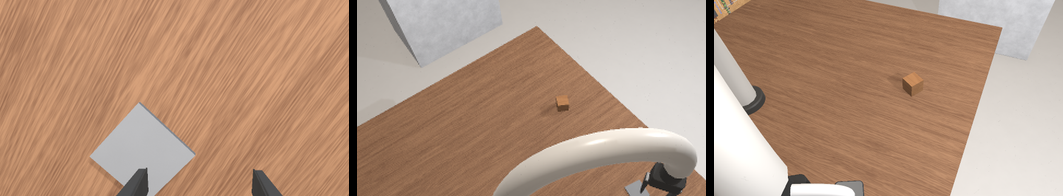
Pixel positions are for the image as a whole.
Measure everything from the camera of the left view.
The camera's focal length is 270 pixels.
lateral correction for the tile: Left by 38 mm.
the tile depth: 180 mm.
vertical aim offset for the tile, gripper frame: Up by 9 mm.
